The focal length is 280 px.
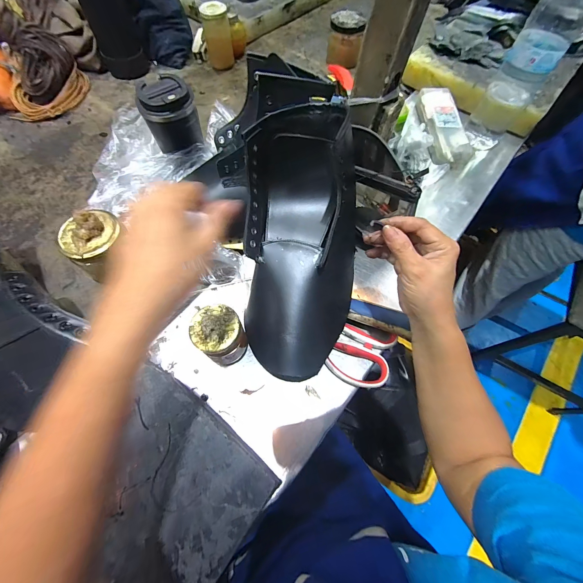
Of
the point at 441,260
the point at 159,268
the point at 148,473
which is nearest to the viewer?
the point at 159,268

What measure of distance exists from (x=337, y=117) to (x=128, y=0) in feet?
2.136

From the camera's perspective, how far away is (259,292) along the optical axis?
364 millimetres

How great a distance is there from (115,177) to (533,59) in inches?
27.32

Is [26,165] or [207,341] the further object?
[26,165]

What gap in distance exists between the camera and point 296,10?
2.510 feet

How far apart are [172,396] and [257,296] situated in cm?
15.6

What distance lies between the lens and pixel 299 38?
70.6cm

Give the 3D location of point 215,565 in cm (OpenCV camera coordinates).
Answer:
(-7.6, 27.0, 27.4)

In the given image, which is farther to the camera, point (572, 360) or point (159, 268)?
point (572, 360)

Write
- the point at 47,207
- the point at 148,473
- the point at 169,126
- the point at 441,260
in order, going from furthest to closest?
the point at 47,207 > the point at 169,126 > the point at 148,473 > the point at 441,260

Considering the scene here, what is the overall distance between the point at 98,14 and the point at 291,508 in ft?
3.221

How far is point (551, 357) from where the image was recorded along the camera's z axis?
123.1cm

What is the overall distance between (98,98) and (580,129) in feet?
3.278

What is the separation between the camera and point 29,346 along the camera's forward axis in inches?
11.80

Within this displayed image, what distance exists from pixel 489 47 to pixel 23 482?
1.003 m

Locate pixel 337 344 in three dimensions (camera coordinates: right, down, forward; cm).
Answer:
(6.3, 7.2, 38.0)

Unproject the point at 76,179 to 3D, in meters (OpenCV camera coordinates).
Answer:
(-0.403, -0.210, 0.520)

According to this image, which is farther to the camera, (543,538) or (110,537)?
(110,537)

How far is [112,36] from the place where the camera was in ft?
1.965

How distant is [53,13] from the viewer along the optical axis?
0.627 metres

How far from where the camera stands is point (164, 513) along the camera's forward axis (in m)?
0.287

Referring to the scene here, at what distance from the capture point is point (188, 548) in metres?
0.278
